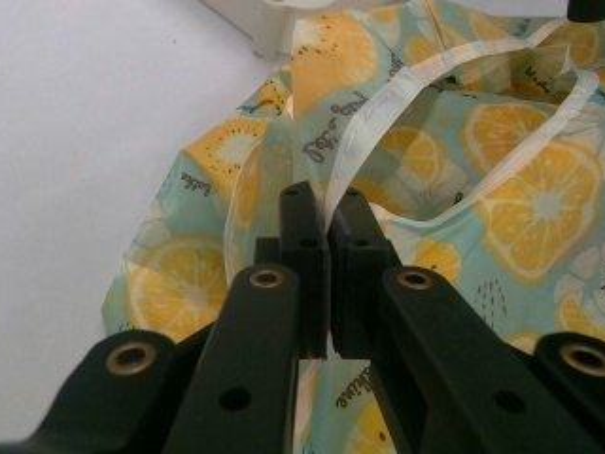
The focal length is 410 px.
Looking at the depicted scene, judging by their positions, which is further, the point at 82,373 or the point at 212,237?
the point at 212,237

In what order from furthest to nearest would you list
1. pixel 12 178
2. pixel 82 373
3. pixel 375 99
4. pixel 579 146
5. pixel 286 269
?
1. pixel 12 178
2. pixel 579 146
3. pixel 375 99
4. pixel 286 269
5. pixel 82 373

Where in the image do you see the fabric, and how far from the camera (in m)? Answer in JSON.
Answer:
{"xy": [541, 199], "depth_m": 0.146}

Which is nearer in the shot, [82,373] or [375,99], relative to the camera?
[82,373]

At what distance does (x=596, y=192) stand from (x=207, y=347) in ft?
0.544

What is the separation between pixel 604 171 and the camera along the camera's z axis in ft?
0.530

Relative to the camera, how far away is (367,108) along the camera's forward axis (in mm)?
119

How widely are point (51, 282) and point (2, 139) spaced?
81mm

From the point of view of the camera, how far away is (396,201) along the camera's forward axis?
160 mm

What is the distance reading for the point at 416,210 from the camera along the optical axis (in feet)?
0.520

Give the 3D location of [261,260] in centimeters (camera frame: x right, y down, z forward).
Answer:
(-0.9, 0.8, 9.3)

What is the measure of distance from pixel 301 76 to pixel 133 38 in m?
0.167

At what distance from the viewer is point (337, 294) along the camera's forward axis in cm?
8.8

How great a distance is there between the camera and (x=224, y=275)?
17.3cm

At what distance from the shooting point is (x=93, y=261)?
0.565 ft

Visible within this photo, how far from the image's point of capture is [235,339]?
0.201 feet

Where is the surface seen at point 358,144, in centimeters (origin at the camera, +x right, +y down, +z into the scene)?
(1.5, -2.3, 11.4)

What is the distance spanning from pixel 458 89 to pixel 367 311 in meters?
0.138
